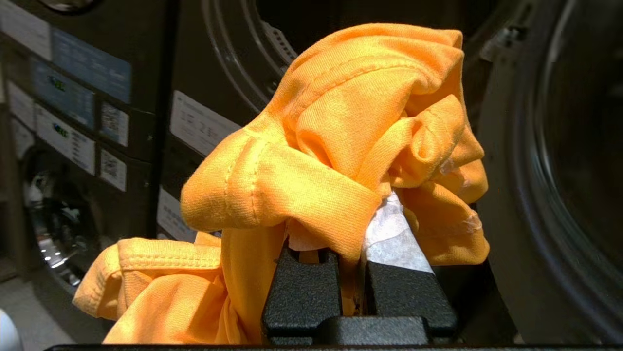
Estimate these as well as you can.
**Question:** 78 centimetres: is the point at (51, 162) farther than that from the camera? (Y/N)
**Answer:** Y

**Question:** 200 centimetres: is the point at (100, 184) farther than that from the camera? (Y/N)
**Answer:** N

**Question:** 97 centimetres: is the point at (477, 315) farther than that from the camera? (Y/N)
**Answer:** N

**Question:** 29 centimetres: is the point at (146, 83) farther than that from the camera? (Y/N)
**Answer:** Y

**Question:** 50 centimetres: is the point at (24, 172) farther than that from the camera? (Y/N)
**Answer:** Y

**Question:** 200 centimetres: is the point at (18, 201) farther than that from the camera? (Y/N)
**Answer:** N

